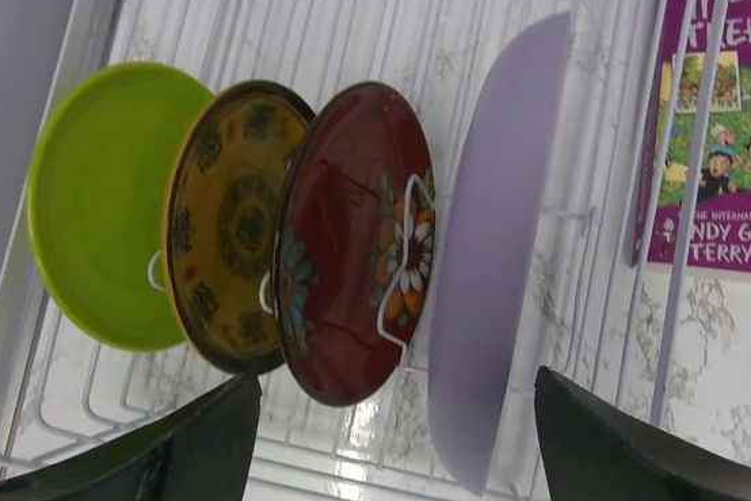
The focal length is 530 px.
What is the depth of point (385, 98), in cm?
25.4
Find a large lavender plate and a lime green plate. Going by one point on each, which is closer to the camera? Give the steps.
Large lavender plate: pixel (509, 140), depth ≈ 16.4 cm
Lime green plate: pixel (109, 147), depth ≈ 25.8 cm
Comparison: 16.4 < 25.8
Answer: large lavender plate
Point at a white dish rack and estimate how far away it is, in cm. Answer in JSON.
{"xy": [54, 393], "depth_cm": 36.3}
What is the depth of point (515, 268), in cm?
16.3
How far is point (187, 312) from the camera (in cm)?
23.7
